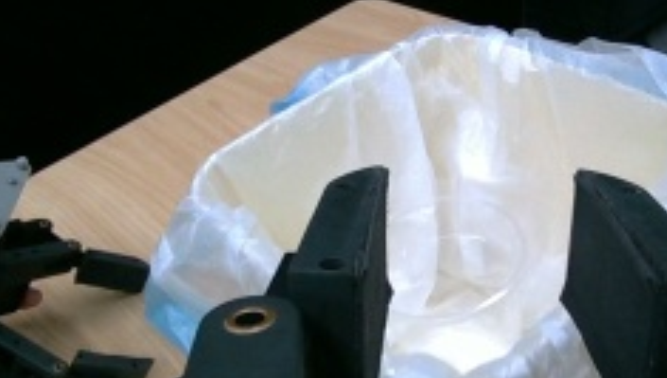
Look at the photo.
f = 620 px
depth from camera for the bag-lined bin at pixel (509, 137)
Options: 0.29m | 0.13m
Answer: 0.29m
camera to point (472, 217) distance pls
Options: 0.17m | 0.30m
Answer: 0.30m
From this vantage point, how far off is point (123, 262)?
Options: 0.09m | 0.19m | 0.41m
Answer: 0.41m
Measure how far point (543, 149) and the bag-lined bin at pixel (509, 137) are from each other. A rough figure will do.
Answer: 0.02m
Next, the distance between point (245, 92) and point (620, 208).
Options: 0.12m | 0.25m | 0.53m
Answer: 0.53m
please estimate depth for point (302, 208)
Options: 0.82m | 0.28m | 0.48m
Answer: 0.28m
